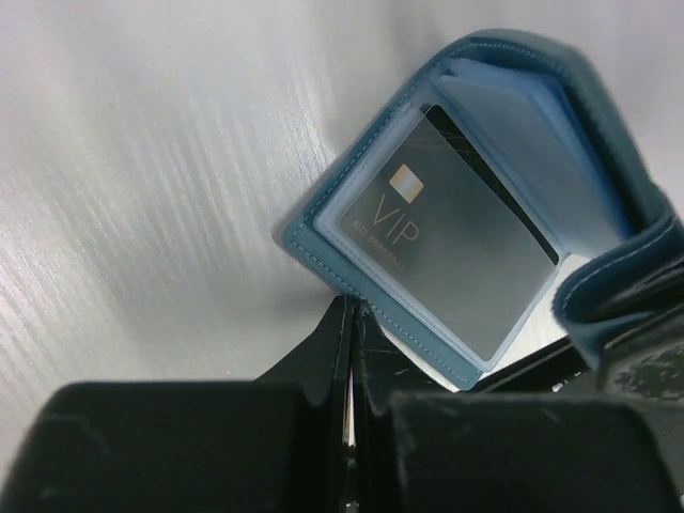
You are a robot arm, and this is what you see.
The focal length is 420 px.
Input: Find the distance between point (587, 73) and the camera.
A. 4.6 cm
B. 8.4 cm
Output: B
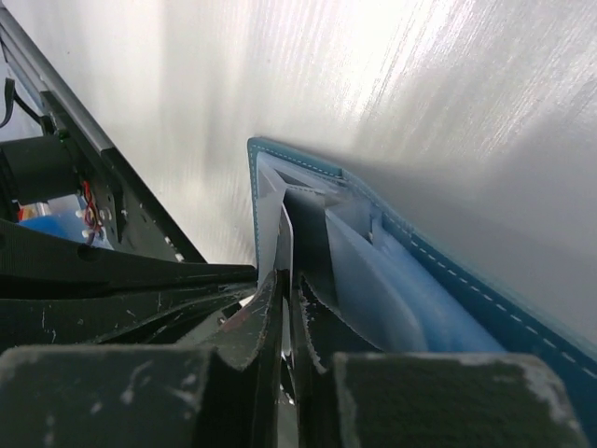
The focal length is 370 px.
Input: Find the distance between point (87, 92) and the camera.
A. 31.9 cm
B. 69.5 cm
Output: A
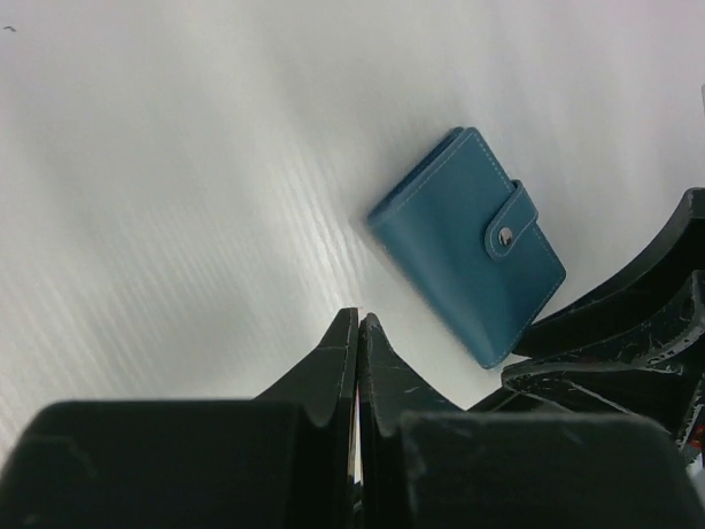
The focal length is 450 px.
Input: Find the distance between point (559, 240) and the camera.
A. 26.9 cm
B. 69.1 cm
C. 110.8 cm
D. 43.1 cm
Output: A
